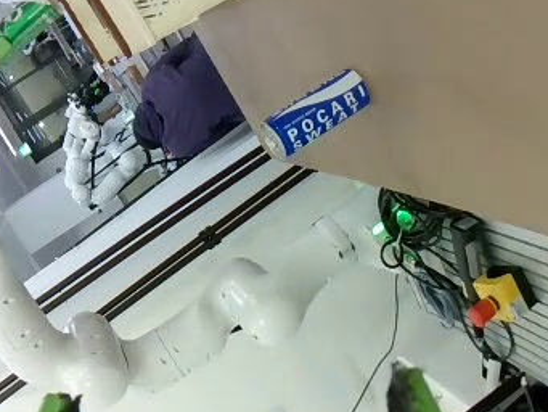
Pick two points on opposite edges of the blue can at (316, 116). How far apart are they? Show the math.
Physical size: about 4.9 cm
Endpoints: (303, 96), (326, 131)
Apparent size = sqrt((326 - 303)^2 + (131 - 96)^2) = 42 px
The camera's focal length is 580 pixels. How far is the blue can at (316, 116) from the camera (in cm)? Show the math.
Distance = focal length * physical size / apparent size = 580 * 4.9 / 42 = 67.7 cm
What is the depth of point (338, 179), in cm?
177.2
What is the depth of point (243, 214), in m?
1.769
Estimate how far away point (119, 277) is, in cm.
177.7
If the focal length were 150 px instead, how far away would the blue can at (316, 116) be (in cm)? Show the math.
Distance = focal length * physical size / apparent size = 150 * 4.9 / 42 = 17.5 cm
